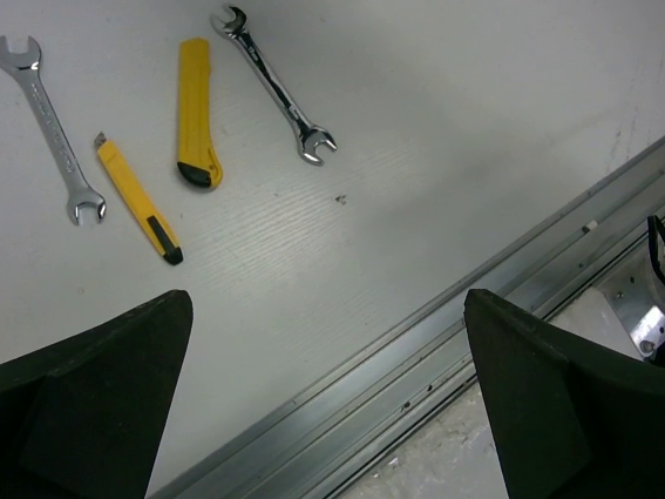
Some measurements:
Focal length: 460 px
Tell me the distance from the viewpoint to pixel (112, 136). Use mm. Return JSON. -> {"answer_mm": 340}
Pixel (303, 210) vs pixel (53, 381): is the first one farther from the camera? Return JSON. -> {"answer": true}
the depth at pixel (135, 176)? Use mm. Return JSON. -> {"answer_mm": 340}
